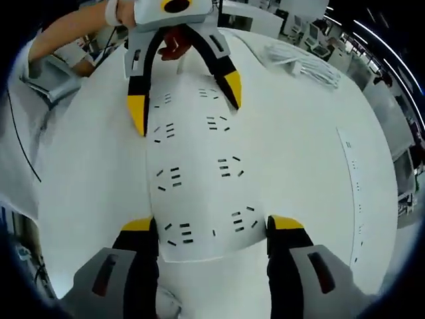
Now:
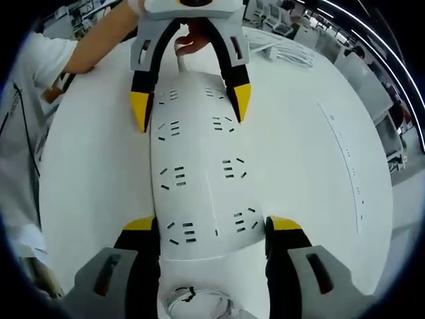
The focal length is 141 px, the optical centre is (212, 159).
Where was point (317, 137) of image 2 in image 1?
[326, 163]
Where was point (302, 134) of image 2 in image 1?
[310, 157]
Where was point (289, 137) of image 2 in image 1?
[294, 157]
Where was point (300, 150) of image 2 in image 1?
[303, 174]
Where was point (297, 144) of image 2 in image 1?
[301, 167]
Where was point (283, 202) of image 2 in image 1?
hidden
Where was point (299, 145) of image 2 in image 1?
[303, 169]
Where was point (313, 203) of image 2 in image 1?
hidden
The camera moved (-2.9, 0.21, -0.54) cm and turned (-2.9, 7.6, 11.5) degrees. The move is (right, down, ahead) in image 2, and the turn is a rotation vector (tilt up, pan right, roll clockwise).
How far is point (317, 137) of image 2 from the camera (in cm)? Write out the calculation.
Same point in image 1: (326, 163)
Lens distortion: too large to triangulate
Depth: about 18.4 cm
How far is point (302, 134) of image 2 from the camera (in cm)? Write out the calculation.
Same point in image 1: (310, 157)
Lens distortion: too large to triangulate
Depth: about 18.0 cm
